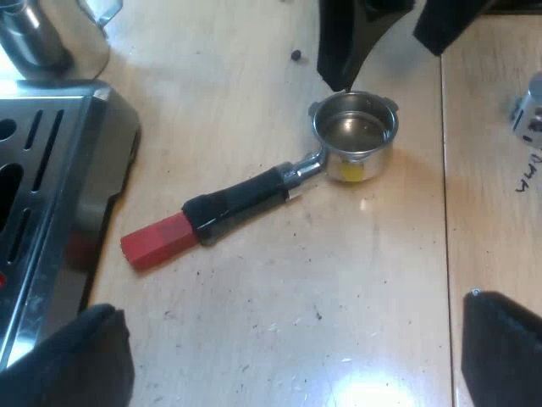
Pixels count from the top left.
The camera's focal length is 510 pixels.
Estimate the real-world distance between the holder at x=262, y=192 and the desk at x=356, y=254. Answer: around 7.7 cm
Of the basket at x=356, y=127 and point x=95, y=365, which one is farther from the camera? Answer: the basket at x=356, y=127
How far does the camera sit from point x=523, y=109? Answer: around 36.1 cm
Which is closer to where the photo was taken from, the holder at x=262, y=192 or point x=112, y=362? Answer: point x=112, y=362
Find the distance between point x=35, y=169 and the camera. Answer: around 34.4 cm
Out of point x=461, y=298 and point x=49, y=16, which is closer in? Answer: point x=461, y=298
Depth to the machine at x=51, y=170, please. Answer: around 34.2 cm
